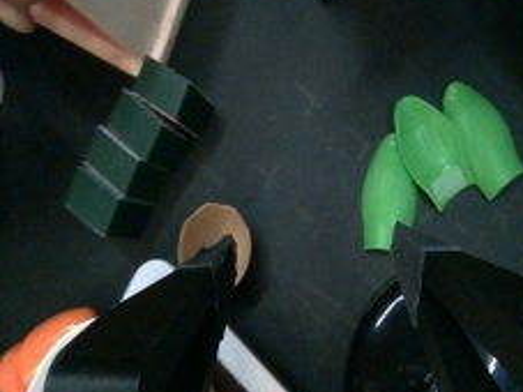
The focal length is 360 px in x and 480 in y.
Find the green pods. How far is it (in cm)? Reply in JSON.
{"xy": [427, 153], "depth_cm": 21.3}
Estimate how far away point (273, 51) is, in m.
0.26
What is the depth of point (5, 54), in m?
0.31
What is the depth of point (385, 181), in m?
0.22
